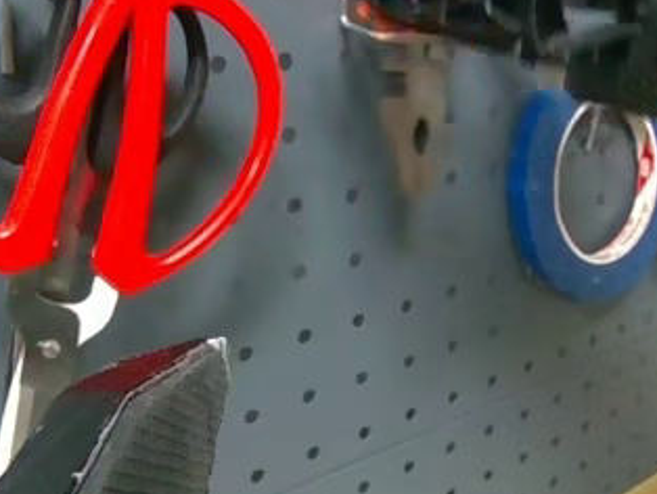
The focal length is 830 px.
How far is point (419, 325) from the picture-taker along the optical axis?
341mm

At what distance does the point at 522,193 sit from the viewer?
344mm

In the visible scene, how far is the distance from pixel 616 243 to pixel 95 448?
0.358m

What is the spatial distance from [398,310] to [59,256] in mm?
153

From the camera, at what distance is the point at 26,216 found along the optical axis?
20.5 cm

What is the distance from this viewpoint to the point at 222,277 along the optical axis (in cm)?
28.3

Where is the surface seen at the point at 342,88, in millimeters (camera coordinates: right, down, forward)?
(5, -54, 291)

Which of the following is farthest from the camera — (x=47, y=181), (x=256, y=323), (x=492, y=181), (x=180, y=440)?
(x=492, y=181)

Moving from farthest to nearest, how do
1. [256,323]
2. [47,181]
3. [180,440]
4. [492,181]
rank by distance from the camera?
[492,181] > [256,323] > [47,181] > [180,440]

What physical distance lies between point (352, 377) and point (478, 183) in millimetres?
95

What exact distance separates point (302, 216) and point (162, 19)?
103 mm

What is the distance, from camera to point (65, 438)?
7.5 cm

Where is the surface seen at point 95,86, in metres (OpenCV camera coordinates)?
(-0.053, -0.037, 0.202)

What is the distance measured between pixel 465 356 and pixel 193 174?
0.158 meters

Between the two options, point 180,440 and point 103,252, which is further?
point 103,252

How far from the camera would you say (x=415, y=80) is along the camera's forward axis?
29.5cm

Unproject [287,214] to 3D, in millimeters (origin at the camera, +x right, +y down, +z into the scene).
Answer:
(-13, -11, 291)

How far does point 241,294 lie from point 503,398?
0.514ft

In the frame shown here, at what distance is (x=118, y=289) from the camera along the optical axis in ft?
0.715

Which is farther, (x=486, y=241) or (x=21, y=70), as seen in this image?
(x=486, y=241)

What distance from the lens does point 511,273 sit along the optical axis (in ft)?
1.199

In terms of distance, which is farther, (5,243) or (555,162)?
(555,162)

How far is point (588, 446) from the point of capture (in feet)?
1.421
